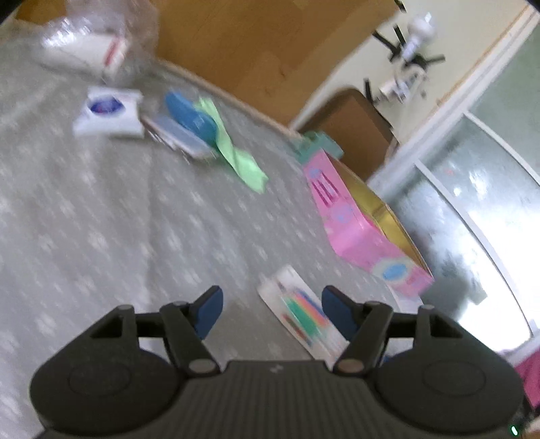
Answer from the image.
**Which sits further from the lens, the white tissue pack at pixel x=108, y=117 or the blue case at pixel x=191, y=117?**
the blue case

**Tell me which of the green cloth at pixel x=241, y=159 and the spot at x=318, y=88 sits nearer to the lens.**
the green cloth at pixel x=241, y=159

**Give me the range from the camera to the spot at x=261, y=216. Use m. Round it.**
about 0.32 m

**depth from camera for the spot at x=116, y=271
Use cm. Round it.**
about 14 cm

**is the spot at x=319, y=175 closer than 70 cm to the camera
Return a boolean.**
true

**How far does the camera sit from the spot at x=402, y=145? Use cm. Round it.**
about 79 cm

